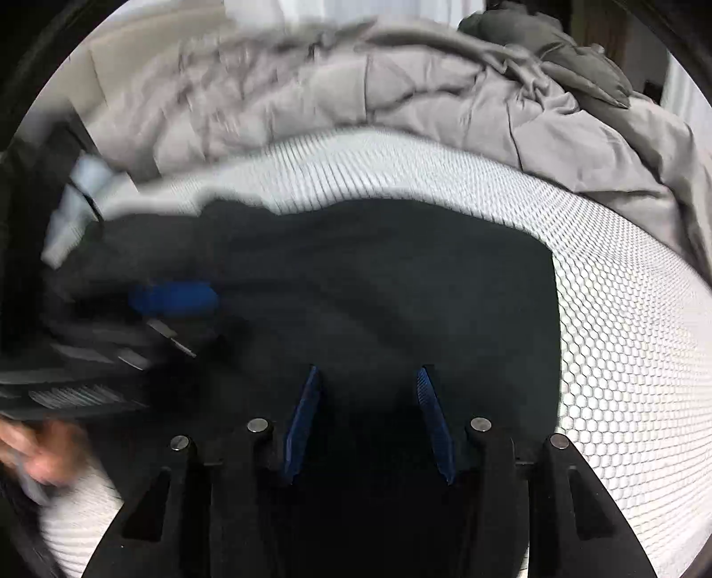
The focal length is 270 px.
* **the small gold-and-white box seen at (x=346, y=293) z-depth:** no small gold-and-white box in this image
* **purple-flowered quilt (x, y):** no purple-flowered quilt in view
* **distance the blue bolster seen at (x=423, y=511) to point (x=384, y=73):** not in the image
